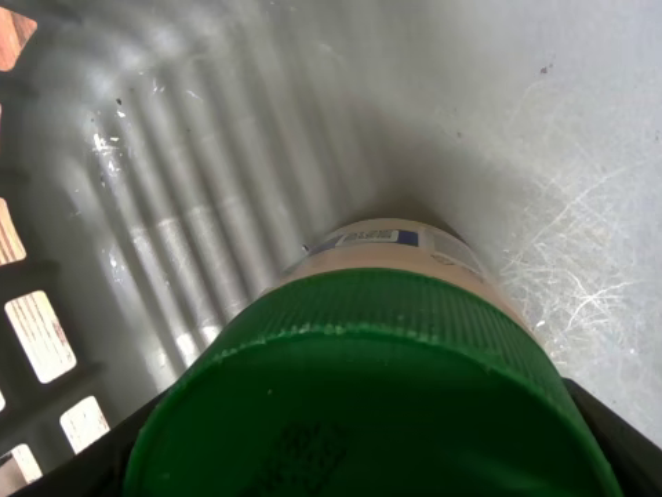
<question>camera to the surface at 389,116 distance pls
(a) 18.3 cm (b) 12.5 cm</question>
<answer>b</answer>
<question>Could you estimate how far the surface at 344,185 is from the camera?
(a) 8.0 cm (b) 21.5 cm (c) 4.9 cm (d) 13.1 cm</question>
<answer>d</answer>
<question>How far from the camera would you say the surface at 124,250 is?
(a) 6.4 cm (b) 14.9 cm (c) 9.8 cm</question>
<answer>b</answer>
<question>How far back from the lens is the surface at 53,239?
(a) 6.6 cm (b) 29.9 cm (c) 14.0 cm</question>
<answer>c</answer>
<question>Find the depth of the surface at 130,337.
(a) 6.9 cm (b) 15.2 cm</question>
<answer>b</answer>
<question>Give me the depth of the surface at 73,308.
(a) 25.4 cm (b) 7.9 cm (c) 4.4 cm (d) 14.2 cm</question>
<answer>d</answer>
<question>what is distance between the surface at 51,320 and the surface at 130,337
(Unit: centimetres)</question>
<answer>2.5 cm</answer>
